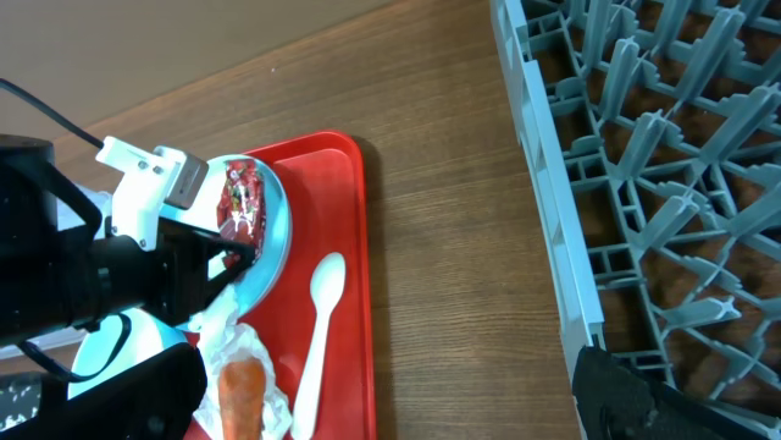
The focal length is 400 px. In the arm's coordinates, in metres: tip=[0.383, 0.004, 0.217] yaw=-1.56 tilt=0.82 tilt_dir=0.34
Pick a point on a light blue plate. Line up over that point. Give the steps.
Light blue plate: at (261, 275)
Where the gripper would land: (484, 361)
Error right in the image ≈ -0.195 m
Error up in the image ≈ 0.073 m
Image right, in the arm's axes = (cos(yaw), sin(yaw)) = (cos(-1.56), sin(-1.56)) = (0.011, -1.000)
Image up, in the arm's axes = (-sin(yaw), cos(yaw)) = (1.000, 0.011)
Move = error right × image right + error up × image up = -0.195 × (0.011, -1.000) + 0.073 × (1.000, 0.011) = (0.071, 0.196) m
Goal = tip + move = (0.383, 0.004) + (0.071, 0.196) = (0.454, 0.200) m
Length of the move = √(0.071² + 0.196²) = 0.208 m
Lined up already (within 0.02 m)? 0.208 ≥ 0.02, so no
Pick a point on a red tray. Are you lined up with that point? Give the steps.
Red tray: at (315, 160)
Where the gripper would land: (484, 361)
Error right in the image ≈ -0.155 m
Error up in the image ≈ 0.192 m
Image right, in the arm's axes = (cos(yaw), sin(yaw)) = (cos(-1.56), sin(-1.56)) = (0.011, -1.000)
Image up, in the arm's axes = (-sin(yaw), cos(yaw)) = (1.000, 0.011)
Move = error right × image right + error up × image up = -0.155 × (0.011, -1.000) + 0.192 × (1.000, 0.011) = (0.190, 0.157) m
Goal = tip + move = (0.383, 0.004) + (0.190, 0.157) = (0.573, 0.161) m
Length of the move = √(0.190² + 0.157²) = 0.246 m
Lined up (within 0.02 m)? 0.246 ≥ 0.02, so no
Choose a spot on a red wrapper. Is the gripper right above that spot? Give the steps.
Red wrapper: at (242, 202)
Where the gripper would land: (484, 361)
Error right in the image ≈ -0.216 m
Error up in the image ≈ 0.143 m
Image right, in the arm's axes = (cos(yaw), sin(yaw)) = (cos(-1.56), sin(-1.56)) = (0.011, -1.000)
Image up, in the arm's axes = (-sin(yaw), cos(yaw)) = (1.000, 0.011)
Move = error right × image right + error up × image up = -0.216 × (0.011, -1.000) + 0.143 × (1.000, 0.011) = (0.141, 0.218) m
Goal = tip + move = (0.383, 0.004) + (0.141, 0.218) = (0.524, 0.222) m
Length of the move = √(0.141² + 0.218²) = 0.260 m
Lined up (within 0.02 m)? 0.260 ≥ 0.02, so no
